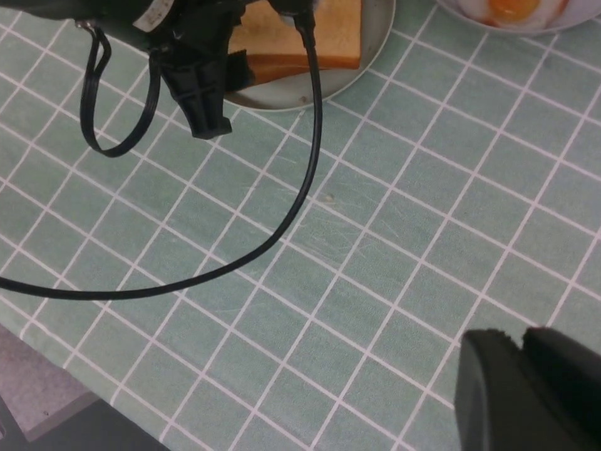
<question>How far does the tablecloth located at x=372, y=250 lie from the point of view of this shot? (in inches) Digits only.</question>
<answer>17.4</answer>
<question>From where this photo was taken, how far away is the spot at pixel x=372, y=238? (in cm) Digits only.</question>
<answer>44.3</answer>
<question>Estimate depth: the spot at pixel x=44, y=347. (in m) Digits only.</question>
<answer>0.455</answer>
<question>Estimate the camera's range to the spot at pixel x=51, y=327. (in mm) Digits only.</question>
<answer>458</answer>
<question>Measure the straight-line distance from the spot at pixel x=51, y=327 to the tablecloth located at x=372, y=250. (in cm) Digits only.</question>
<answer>26.7</answer>
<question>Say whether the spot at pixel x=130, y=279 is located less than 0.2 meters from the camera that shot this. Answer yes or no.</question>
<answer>No.</answer>
